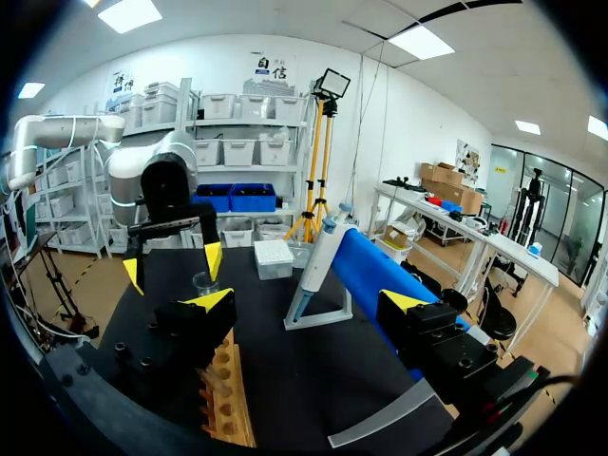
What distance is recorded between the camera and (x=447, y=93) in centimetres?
234.7

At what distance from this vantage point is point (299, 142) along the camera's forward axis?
2016mm

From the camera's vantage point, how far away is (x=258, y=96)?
1.475 metres

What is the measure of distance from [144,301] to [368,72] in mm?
3118

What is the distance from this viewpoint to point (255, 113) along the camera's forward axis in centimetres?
155.2

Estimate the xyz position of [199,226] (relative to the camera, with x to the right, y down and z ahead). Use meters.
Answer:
(-1.142, 0.047, 1.884)

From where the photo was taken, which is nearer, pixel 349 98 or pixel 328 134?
pixel 328 134

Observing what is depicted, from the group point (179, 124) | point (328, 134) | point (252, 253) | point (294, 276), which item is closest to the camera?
point (294, 276)

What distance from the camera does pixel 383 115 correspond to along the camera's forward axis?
2.399m

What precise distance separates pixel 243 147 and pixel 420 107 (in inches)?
112.44

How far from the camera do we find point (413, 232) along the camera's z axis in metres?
2.478

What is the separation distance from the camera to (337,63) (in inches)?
77.12

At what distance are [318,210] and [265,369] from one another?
1.862 meters

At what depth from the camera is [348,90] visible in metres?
2.139

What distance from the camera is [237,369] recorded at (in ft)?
0.777

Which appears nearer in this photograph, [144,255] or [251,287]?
[251,287]

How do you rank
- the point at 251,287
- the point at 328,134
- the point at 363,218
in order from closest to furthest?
the point at 251,287 → the point at 328,134 → the point at 363,218

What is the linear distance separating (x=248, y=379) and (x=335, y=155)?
8.095 ft

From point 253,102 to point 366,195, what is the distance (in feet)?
6.407

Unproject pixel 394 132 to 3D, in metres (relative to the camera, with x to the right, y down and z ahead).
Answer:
(1.275, -1.317, 2.546)

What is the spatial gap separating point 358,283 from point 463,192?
2.968 meters

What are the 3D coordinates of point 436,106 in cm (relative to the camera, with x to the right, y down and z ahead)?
(228.1, -204.5, 257.8)

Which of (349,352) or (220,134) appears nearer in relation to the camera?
(349,352)
